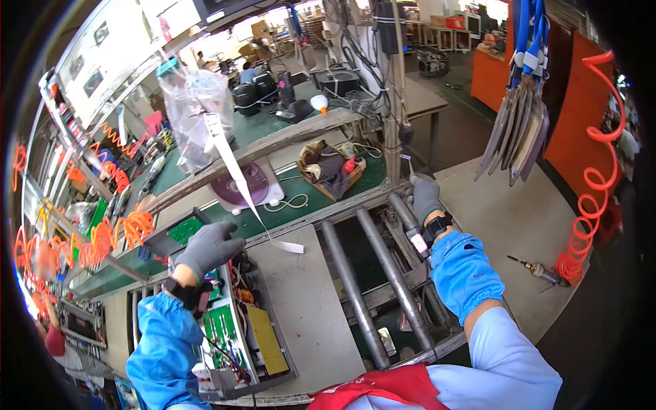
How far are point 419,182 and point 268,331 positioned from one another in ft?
1.980

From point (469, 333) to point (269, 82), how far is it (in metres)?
0.836

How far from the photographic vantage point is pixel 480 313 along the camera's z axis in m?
0.225

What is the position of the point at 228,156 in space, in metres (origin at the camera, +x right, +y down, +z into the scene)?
(-0.229, -0.098, 0.428)

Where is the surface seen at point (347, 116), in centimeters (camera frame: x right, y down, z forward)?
(5.1, -24.2, 57.0)

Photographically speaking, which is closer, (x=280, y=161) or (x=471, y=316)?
(x=471, y=316)

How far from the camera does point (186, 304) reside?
22.3cm

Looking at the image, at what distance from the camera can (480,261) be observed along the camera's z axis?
277 millimetres

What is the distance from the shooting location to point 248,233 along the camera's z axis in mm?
858

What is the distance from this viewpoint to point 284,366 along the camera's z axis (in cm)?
47.3

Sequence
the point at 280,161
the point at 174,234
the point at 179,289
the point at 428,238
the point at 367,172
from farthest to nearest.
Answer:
the point at 280,161 → the point at 367,172 → the point at 174,234 → the point at 428,238 → the point at 179,289

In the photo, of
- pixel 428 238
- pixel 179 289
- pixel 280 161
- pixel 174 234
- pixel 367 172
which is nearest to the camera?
pixel 179 289

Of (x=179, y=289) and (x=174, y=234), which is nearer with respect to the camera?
(x=179, y=289)

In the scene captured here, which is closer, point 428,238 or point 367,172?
point 428,238

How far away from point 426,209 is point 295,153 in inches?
35.00

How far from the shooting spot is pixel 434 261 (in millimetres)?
354

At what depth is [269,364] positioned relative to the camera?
1.345 ft

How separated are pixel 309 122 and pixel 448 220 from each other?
1.409 ft

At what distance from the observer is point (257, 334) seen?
1.540ft

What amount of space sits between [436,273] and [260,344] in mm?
472

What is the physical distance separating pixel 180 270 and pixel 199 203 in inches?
39.16

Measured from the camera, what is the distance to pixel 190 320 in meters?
0.208

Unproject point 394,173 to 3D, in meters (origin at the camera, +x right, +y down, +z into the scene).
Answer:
(0.249, -0.104, 0.778)
